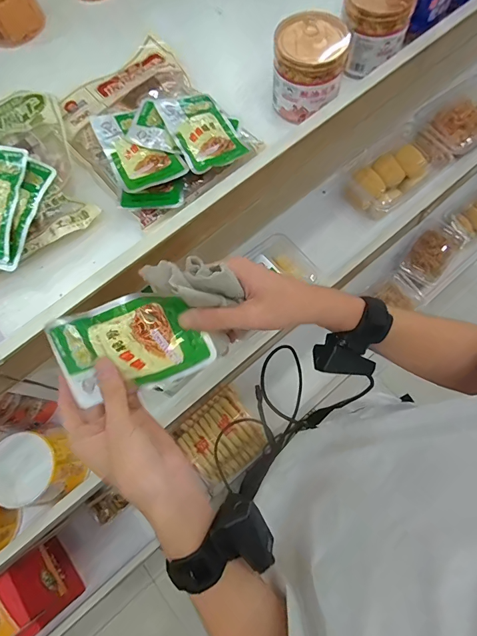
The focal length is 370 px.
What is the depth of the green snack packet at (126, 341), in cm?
34.0
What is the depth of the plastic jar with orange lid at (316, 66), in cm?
52.5
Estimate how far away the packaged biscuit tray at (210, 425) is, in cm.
95.2
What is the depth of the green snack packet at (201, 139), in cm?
51.5
